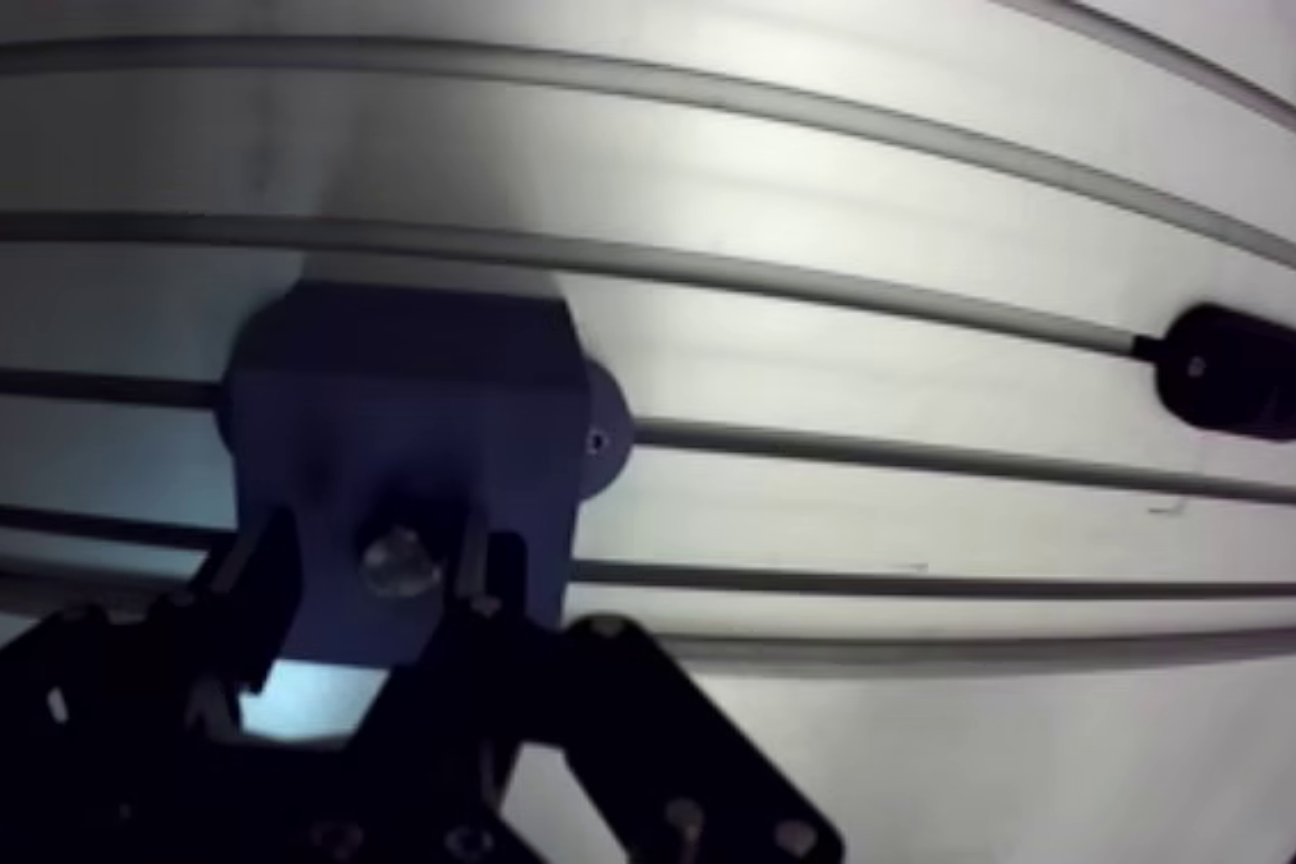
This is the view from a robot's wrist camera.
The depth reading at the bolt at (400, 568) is 18.0 cm.
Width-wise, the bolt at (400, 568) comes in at 1.5 cm.
